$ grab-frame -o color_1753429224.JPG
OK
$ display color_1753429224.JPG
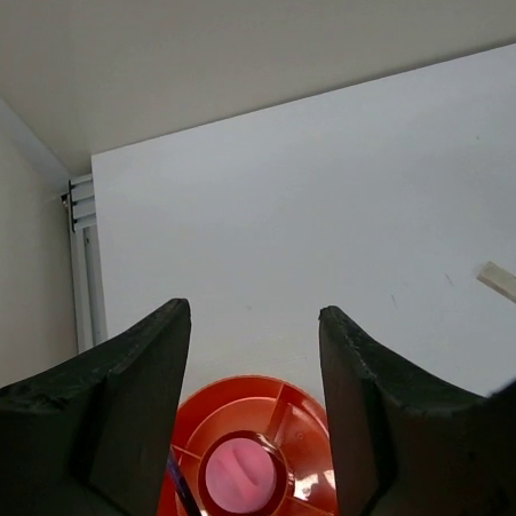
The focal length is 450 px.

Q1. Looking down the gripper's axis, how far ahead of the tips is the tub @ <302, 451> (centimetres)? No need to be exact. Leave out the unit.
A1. 3

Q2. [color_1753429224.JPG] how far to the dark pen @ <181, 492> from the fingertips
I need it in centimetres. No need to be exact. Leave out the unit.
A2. 24

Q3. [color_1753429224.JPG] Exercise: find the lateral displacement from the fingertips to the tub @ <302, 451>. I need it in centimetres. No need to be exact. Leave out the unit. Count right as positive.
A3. 3

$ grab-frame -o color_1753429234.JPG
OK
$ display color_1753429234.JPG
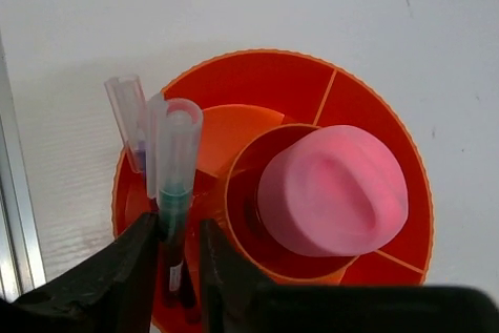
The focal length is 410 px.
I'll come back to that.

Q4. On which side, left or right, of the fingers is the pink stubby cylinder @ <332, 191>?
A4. right

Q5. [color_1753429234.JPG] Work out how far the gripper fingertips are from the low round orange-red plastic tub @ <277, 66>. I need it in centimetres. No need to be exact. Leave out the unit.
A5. 10

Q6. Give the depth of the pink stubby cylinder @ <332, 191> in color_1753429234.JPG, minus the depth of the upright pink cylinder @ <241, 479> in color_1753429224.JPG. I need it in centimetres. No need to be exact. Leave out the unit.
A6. -14

